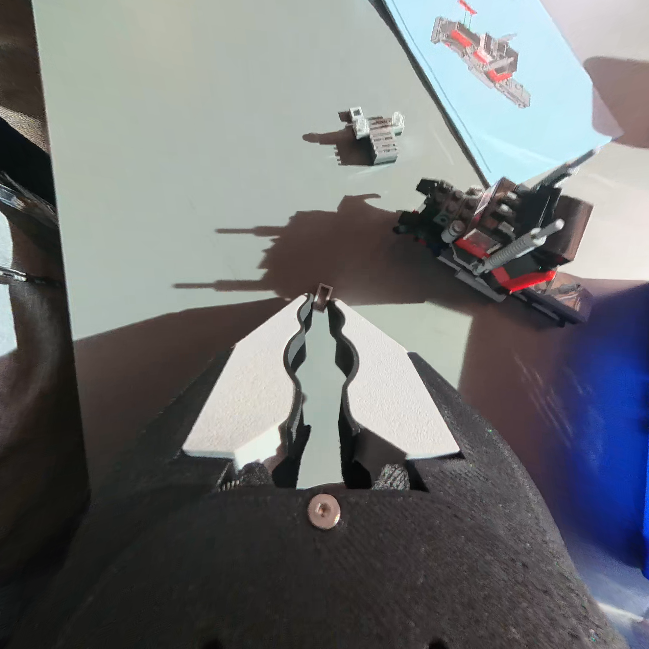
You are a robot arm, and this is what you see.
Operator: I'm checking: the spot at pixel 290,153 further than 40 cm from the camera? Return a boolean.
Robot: false
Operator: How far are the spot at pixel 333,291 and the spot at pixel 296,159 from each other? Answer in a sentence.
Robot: It's about 8.8 cm.
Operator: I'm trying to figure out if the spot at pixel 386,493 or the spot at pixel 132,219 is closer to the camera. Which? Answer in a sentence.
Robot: Pretty sure it's the spot at pixel 386,493.
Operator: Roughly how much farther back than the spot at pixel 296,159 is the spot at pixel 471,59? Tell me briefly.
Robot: Estimated 2.8 cm.
